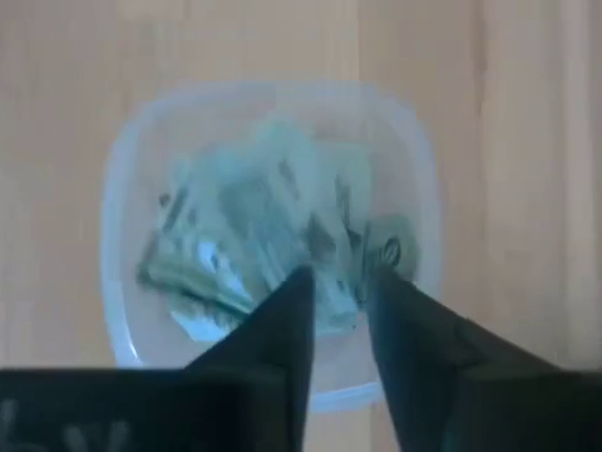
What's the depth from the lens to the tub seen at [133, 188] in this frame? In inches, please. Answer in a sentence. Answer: From the lens, the tub seen at [133, 188] is about 5.9 in away.
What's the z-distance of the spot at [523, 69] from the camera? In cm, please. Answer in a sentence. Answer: In camera coordinates, the spot at [523, 69] has a depth of 16.4 cm.
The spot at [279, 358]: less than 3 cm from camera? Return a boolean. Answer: false
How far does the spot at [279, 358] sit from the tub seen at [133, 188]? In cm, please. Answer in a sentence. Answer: In the real scene, the tub seen at [133, 188] and the spot at [279, 358] are separated by 11.0 cm, point to point.
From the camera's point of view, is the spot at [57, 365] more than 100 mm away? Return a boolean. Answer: true
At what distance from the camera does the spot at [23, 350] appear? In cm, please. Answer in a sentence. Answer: The camera is separated from the spot at [23, 350] by 14.9 cm.
